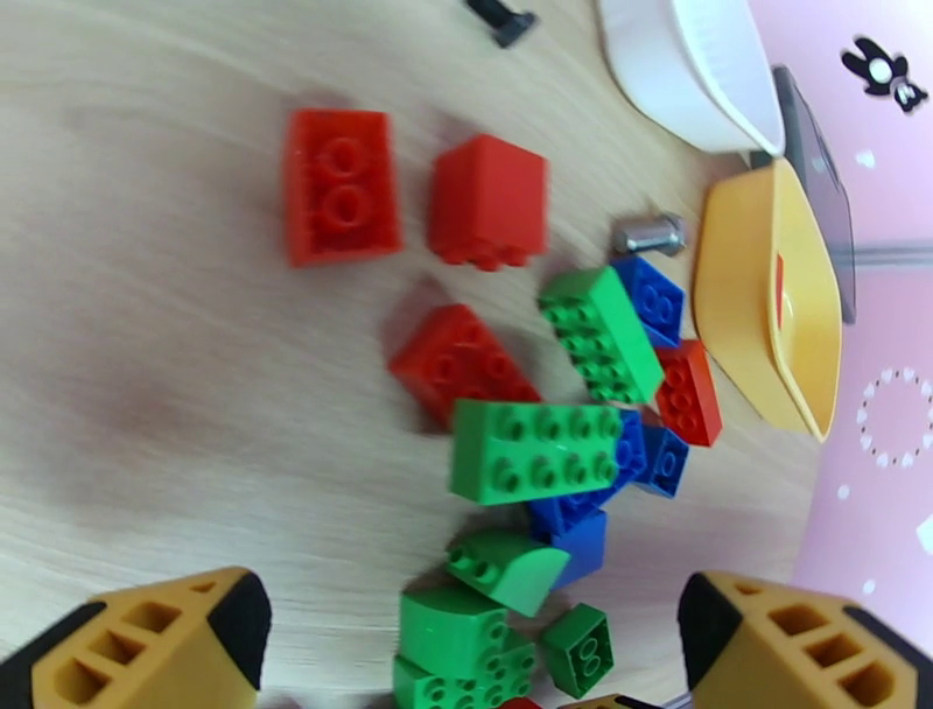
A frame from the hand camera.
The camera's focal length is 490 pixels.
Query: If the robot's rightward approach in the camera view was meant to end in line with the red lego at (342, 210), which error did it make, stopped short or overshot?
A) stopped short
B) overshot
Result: B
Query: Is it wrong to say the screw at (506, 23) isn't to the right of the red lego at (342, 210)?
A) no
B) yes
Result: B
